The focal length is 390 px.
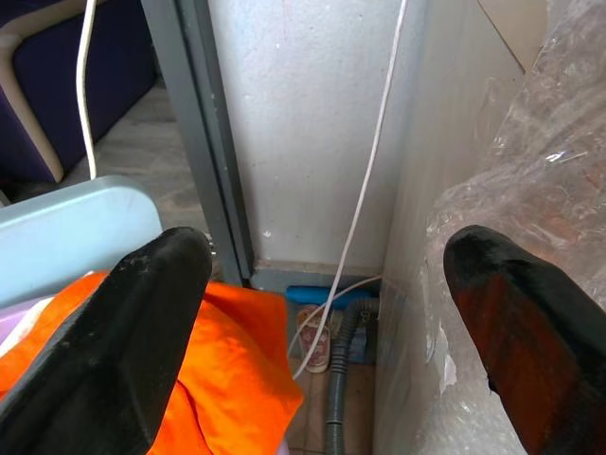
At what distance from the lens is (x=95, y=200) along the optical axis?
0.328 meters

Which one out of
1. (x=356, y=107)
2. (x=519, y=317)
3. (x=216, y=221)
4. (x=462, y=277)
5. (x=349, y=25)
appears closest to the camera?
(x=519, y=317)

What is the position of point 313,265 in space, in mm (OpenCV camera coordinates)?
(22, 94, 952)

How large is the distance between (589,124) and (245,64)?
0.636 meters

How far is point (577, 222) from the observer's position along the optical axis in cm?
10.9

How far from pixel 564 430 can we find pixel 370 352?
2.744 ft

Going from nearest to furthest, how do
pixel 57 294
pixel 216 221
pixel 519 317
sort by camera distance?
1. pixel 519 317
2. pixel 57 294
3. pixel 216 221

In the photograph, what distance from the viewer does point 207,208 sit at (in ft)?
2.676

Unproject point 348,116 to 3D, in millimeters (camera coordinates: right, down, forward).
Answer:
(80, -202, 696)

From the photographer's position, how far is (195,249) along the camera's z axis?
0.315 ft

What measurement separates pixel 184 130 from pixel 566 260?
67.5 cm

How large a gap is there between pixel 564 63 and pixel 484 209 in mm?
47

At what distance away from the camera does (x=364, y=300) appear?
87.7 cm

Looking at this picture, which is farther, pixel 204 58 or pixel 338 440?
pixel 338 440

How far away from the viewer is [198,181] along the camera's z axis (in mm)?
771

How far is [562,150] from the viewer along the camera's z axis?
0.104m

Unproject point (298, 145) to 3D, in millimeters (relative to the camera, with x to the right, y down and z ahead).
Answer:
(-12, -160, 751)

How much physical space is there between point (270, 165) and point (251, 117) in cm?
10.9

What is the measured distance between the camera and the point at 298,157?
769mm

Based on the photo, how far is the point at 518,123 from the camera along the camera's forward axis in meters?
0.121

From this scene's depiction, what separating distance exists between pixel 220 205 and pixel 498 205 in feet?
2.380

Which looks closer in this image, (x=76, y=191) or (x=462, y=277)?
(x=462, y=277)
